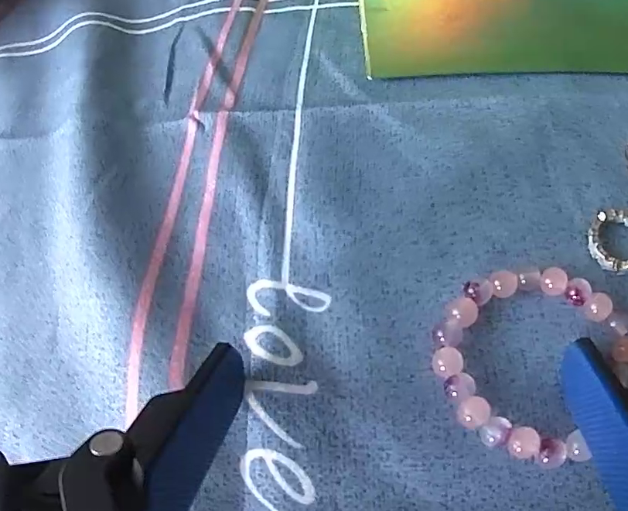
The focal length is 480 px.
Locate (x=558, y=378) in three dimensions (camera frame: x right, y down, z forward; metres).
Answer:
(0.063, 0.034, 0.111)

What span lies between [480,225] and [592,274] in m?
0.038

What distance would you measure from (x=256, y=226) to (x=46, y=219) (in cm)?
9.9

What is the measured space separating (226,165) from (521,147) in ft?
0.350

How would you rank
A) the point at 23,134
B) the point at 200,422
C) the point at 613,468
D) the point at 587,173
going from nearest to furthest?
the point at 613,468 → the point at 200,422 → the point at 587,173 → the point at 23,134

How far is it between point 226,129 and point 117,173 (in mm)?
49

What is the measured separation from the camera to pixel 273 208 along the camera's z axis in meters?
0.158

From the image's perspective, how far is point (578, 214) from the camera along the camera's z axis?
134mm

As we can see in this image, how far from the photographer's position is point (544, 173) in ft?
0.472

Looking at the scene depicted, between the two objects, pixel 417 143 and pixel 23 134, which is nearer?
pixel 417 143

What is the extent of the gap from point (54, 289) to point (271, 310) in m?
0.088

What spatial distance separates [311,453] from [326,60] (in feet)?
0.515

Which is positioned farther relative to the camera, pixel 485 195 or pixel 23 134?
pixel 23 134

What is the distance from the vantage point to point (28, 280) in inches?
6.52

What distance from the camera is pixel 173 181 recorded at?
0.570 ft

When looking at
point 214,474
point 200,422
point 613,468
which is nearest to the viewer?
point 613,468

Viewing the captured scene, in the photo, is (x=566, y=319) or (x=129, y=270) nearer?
(x=566, y=319)

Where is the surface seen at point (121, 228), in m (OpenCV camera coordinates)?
(-0.071, -0.009, 0.166)

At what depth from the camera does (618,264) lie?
119 millimetres

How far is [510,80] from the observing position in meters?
0.169

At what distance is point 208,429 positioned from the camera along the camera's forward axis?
0.098 meters

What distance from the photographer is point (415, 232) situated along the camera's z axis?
0.143 meters

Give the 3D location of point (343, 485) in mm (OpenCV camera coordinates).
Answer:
(5, 57, 109)
